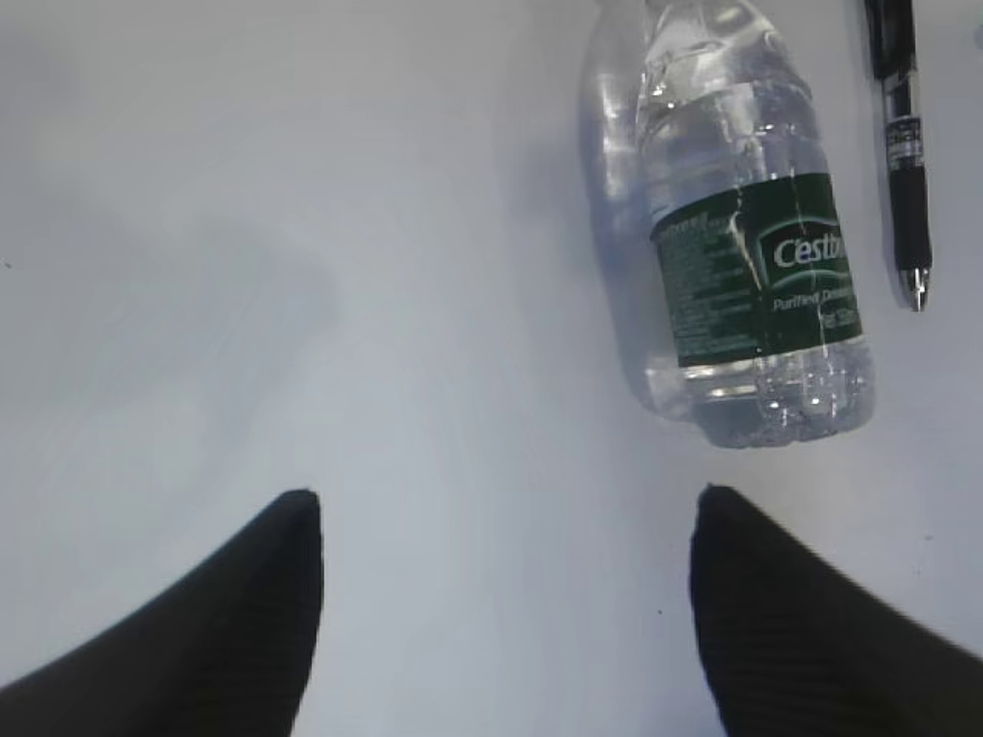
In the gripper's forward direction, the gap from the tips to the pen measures 0.185 m.
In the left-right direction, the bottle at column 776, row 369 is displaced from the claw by 0.086 m to the right.
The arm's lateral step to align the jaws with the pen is 0.154 m to the right.
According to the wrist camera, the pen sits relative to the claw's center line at 0.015 m up.
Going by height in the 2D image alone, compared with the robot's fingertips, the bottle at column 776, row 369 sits higher.
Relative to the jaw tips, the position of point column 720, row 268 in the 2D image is higher.
